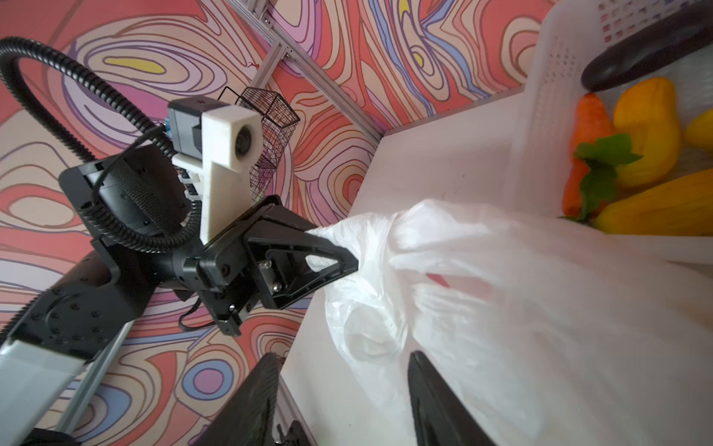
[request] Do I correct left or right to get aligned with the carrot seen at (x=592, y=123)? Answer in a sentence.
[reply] To line up with the carrot seen at (x=592, y=123), the gripper must shift right.
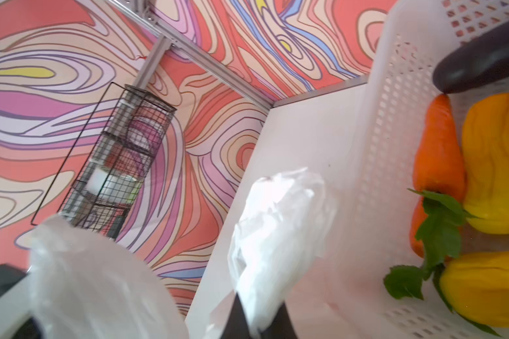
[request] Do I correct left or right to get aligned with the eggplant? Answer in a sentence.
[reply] To line up with the eggplant, the gripper must shift right.
